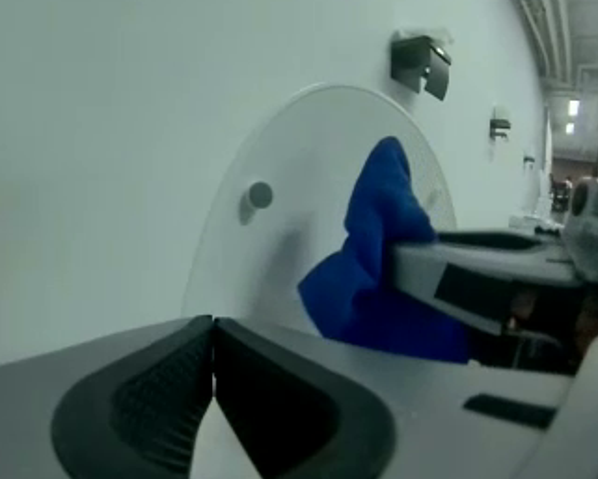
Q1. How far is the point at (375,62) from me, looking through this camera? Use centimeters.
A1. 63.2

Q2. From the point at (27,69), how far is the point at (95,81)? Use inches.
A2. 3.8

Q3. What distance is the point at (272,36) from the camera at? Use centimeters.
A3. 42.4

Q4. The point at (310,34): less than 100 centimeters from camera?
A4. yes

